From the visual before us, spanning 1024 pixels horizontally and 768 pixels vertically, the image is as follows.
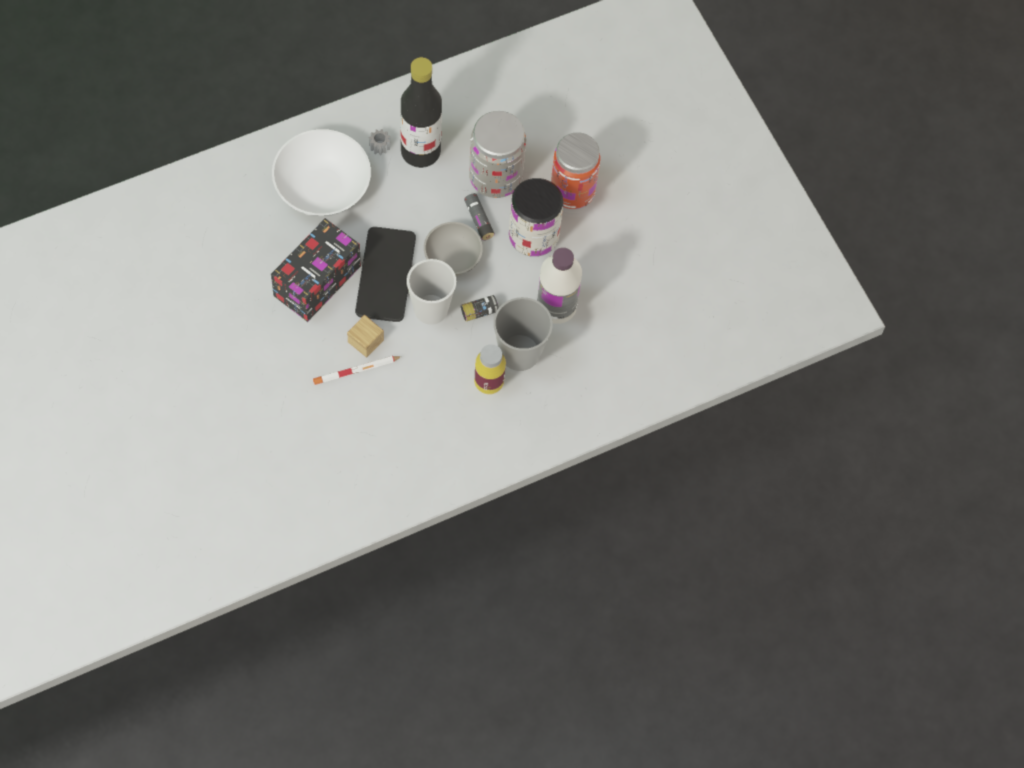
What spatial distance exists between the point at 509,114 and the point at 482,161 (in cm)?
7.8

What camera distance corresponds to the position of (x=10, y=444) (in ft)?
10.15

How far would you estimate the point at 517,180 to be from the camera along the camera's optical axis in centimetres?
326.1

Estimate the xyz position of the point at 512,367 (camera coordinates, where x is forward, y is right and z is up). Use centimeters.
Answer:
(316.5, 0.1, 2.3)

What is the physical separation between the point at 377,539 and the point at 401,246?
1.479 feet

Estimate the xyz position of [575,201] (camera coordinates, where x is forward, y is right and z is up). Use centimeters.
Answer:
(325.7, 9.3, 26.7)

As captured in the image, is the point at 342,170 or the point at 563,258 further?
the point at 342,170

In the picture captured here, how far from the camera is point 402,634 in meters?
3.77

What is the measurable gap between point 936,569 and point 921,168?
799 mm

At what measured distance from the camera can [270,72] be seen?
4.22m

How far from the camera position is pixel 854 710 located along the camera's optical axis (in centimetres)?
375.4

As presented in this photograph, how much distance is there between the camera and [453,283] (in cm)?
313.2

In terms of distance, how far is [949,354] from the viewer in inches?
158.86

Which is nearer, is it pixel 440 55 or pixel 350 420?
pixel 350 420

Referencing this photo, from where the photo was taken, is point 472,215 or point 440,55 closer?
point 472,215

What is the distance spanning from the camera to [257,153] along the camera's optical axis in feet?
10.83

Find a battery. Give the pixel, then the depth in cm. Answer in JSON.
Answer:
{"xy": [479, 308], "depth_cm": 318.4}

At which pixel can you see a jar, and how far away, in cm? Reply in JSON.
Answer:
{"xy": [497, 154], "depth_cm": 317.2}

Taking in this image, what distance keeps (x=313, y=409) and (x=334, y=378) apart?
0.05m
